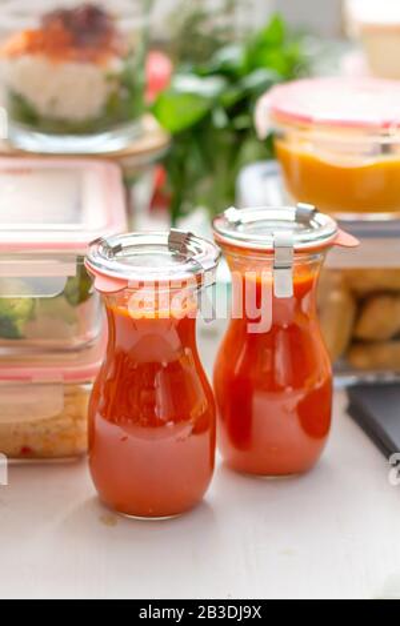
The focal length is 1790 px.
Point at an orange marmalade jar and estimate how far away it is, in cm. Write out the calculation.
Location: (151, 374)
Endpoints: (151, 516), (154, 233)
Size in the image = √((154 - 151)² + (516 - 233)²) = 283 px
True size ≈ 14.7 cm
Distance = focal length · true size / size in the image = 1790 · 14.7 / 283 = 93.0 cm
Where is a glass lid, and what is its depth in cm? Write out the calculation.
Location: (154, 257)
Endpoints: (87, 259), (219, 257)
Size in the image = √((219 - 87)² + (259 - 257)²) = 132 px
True size ≈ 6.9 cm
Distance = focal length · true size / size in the image = 1790 · 6.9 / 132 = 93.6 cm
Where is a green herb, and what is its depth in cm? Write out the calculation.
Location: (223, 115)
Endpoints: (172, 216), (276, 16)
Size in the image = √((276 - 172)² + (216 - 16)²) = 225 px
True size ≈ 16.5 cm
Distance = focal length · true size / size in the image = 1790 · 16.5 / 225 = 131.3 cm
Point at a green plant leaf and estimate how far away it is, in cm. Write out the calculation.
Location: (187, 101)
Endpoints: (159, 121), (222, 79)
Size in the image = √((222 - 159)² + (121 - 79)²) = 76 px
True size ≈ 5.4 cm
Distance = focal length · true size / size in the image = 1790 · 5.4 / 76 = 127.2 cm
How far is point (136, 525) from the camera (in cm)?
95.4
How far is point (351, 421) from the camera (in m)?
1.076
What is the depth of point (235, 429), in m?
0.991
